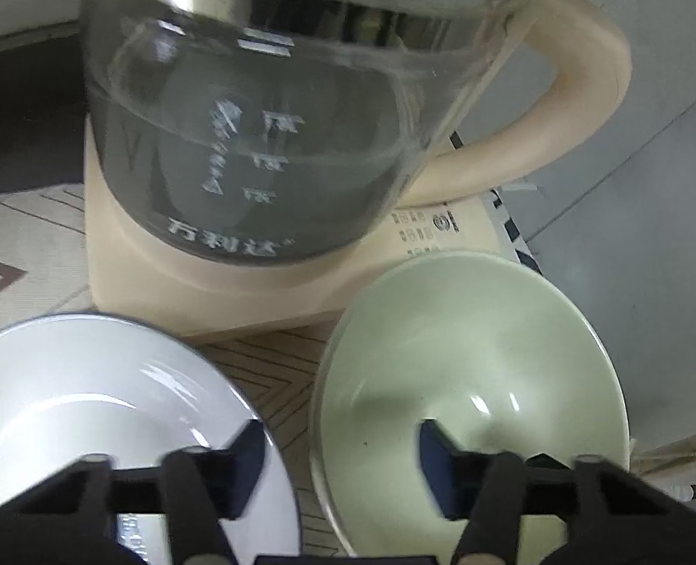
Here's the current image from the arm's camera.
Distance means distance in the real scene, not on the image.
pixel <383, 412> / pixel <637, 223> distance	0.754 meters.
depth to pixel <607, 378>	0.194 meters.
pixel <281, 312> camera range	0.208 meters.
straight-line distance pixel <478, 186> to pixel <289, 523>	0.177 meters.
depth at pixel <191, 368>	0.178 meters.
